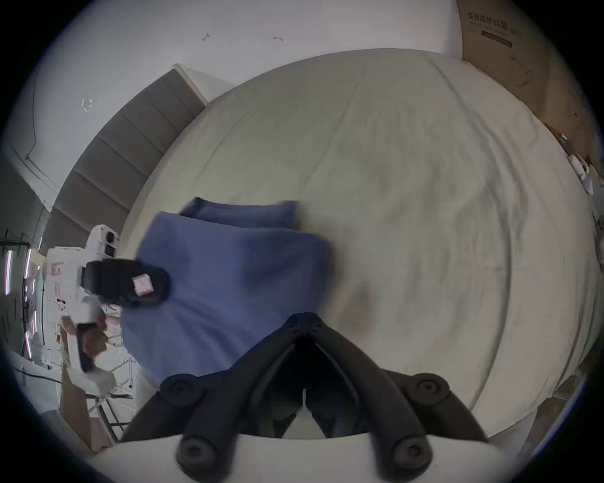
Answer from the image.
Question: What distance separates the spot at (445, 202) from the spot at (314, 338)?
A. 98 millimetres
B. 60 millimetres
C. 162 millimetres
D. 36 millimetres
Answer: C

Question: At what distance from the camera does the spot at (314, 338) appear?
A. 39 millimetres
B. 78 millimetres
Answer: B

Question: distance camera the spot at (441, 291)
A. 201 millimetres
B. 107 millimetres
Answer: B

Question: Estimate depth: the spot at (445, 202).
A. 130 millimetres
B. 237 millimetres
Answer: A

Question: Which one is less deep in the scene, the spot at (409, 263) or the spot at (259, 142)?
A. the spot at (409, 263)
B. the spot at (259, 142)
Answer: A

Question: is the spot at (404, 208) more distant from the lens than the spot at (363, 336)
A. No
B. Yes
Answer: B

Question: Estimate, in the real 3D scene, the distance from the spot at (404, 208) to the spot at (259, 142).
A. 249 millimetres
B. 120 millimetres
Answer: A

